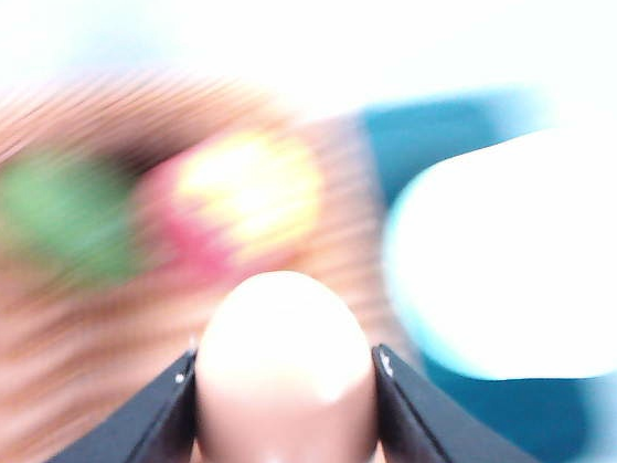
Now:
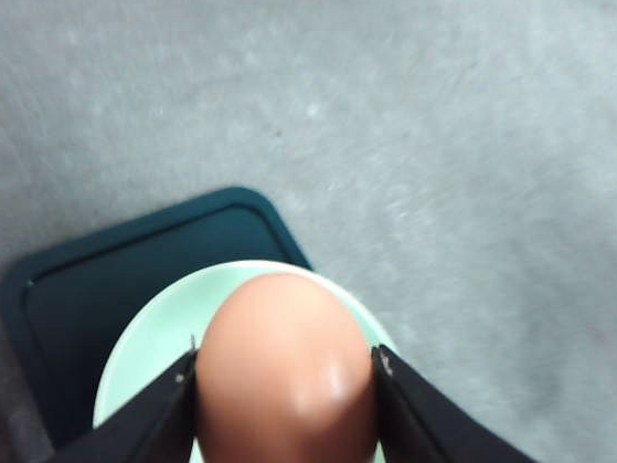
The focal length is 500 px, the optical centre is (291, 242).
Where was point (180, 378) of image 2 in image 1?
on the gripper
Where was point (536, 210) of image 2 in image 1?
out of view
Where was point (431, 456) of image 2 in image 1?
on the gripper
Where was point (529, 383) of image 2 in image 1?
out of view
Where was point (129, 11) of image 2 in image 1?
out of view
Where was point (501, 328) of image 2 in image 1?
out of view
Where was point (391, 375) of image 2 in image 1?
on the gripper
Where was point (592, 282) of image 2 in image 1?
out of view
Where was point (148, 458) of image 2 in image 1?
on the gripper
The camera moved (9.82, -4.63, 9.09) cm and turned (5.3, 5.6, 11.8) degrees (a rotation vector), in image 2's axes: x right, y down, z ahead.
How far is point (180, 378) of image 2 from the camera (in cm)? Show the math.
Match in image 1: it moves with the camera, so can't triangulate
Estimated depth ≈ 10.8 cm
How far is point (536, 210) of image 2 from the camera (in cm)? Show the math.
Match in image 1: out of view, so can't triangulate
Estimated depth ≈ 41.0 cm
